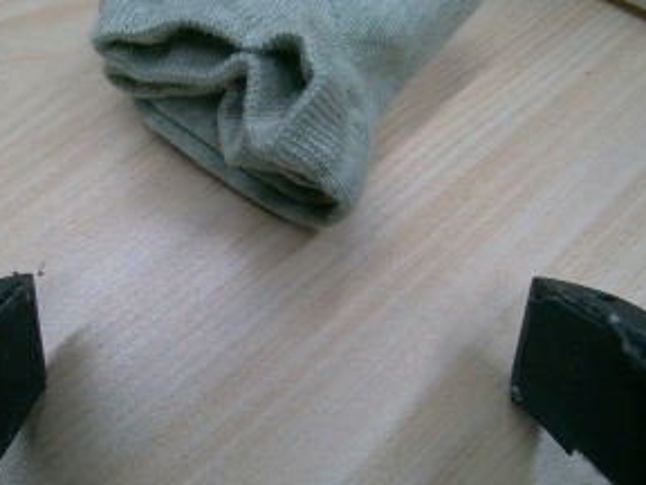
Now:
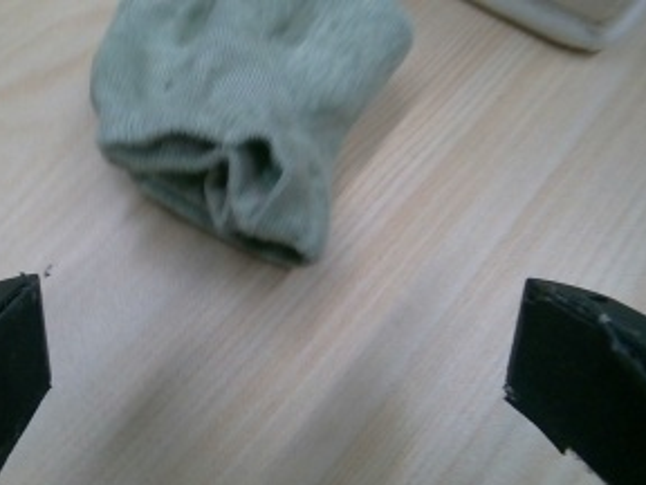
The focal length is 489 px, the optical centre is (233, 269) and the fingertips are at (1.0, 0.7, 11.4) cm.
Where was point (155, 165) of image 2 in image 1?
[160, 72]
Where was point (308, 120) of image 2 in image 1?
[353, 49]
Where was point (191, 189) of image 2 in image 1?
[203, 121]
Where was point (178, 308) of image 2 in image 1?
[169, 264]
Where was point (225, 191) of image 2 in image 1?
[241, 114]
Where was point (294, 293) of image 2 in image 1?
[316, 262]
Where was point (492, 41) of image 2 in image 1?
[581, 14]
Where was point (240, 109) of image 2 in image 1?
[269, 12]
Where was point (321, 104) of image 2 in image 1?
[372, 31]
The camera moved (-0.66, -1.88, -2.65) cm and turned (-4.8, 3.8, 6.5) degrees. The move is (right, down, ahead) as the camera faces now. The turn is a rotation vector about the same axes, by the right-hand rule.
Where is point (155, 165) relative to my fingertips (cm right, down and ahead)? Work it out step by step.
In image 1: (160, 72)
Lens distortion: small
Without the rotation = (160, 72) rotated by (4.8, -3.8, -6.5) degrees = (98, 32)
Disparity in y = 32 − 165 = -133 px
Pixels from centre = 32 − 269 = -237 px
Depth = (focal length × move down − pixels from centre × move ahead) ÷ disparity = (489 × (-1.88) − (-237) × (-2.65)) ÷ (-133) = (-919.32 − 628.05) ÷ (-133) = -1547.37 ÷ (-133) = 11.6 cm
Right of the camera = (x − centre x) × depth ÷ focal length = (155 − 233) × 11.6 ÷ 489 = -1.9 cm
Down from the camera = (y − centre y) × depth ÷ focal length = (165 − 269) × 11.6 ÷ 489 = -2.5 cm
Offset = (right, down, depth) − fingertips = (-1.9, -2.5, 11.6) − (1.0, 0.7, 11.4) = (-2.9, -3.2, 0.2) cm
Between the fingers? no
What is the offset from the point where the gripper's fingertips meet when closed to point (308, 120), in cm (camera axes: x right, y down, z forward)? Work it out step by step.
In image 1: (353, 49)
Lens distortion: small
Without the rotation = (353, 49) rotated by (4.8, -3.8, -6.5) degrees = (295, -10)
Disparity in y = -10 − 120 = -130 px
Pixels from centre = -10 − 269 = -279 px
Depth = (focal length × move down − pixels from centre × move ahead) ÷ disparity = (489 × (-1.88) − (-279) × (-2.65)) ÷ (-130) = (-919.32 − 739.35) ÷ (-130) = -1658.67 ÷ (-130) = 12.8 cm
Right of the camera = (x − centre x) × depth ÷ focal length = (308 − 233) × 12.8 ÷ 489 = 2.0 cm
Down from the camera = (y − centre y) × depth ÷ focal length = (120 − 269) × 12.8 ÷ 489 = -3.9 cm
Offset = (right, down, depth) − fingertips = (2.0, -3.9, 12.8) − (1.0, 0.7, 11.4) = (1.0, -4.6, 1.4) cm
Between the fingers? no
